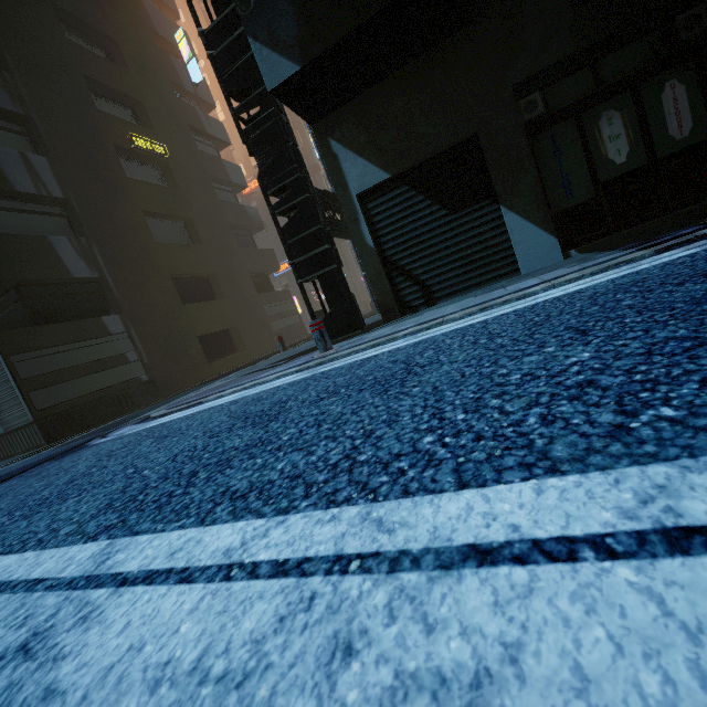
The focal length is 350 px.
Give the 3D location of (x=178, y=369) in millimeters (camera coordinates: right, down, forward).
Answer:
(-7465, 683, 15070)

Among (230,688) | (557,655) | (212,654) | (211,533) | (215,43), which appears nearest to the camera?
(557,655)

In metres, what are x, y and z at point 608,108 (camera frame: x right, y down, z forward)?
(4.01, -3.85, 5.56)

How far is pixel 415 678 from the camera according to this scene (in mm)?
519

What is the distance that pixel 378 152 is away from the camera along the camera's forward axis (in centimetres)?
645

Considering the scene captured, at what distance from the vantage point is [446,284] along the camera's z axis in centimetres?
671

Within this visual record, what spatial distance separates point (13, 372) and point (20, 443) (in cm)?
229

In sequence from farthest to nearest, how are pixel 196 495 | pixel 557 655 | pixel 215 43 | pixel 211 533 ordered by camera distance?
pixel 215 43 > pixel 196 495 > pixel 211 533 > pixel 557 655

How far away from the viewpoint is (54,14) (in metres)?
14.8

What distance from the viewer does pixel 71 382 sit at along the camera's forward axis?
11.4 meters

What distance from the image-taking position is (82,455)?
4.89 m

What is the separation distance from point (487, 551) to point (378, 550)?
247mm

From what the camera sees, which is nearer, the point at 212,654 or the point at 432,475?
the point at 212,654

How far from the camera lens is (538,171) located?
601 centimetres

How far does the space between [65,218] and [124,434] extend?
12.3 metres

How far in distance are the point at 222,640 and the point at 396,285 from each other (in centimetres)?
668

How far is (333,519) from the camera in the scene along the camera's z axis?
3.31ft

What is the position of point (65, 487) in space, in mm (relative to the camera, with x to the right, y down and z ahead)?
(-2466, 1150, 3029)

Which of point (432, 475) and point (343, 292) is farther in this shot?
point (343, 292)

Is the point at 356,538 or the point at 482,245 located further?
the point at 482,245

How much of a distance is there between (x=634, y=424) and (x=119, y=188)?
19.2 metres

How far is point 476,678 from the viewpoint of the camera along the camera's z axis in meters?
0.49

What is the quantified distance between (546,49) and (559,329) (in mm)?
5793
